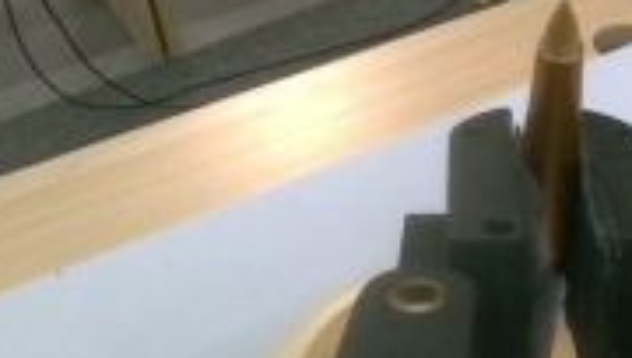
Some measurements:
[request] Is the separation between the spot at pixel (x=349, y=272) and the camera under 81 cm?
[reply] yes
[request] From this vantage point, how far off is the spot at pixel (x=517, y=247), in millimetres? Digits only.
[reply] 76
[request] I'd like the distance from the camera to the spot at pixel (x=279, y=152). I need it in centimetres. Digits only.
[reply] 41.5
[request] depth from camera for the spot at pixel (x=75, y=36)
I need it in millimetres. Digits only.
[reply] 1529
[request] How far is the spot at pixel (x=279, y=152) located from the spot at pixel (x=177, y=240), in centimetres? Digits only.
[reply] 8.7
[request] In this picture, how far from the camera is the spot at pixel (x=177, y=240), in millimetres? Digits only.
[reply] 350
